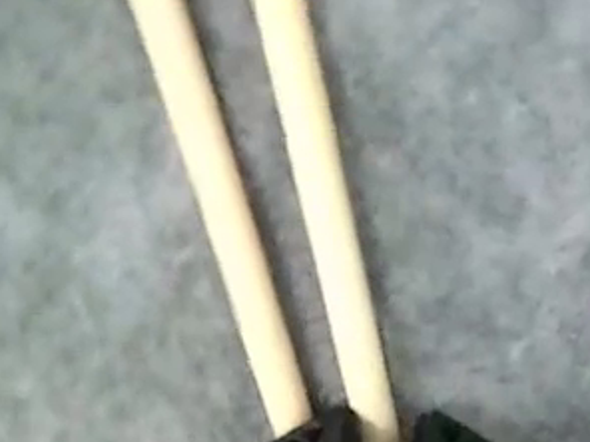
distance from camera to the point at (421, 210) ... 5 inches
the point at (126, 34) depth ... 4 inches
the point at (128, 168) depth estimate ... 5 inches
the point at (499, 76) camera depth ... 4 inches
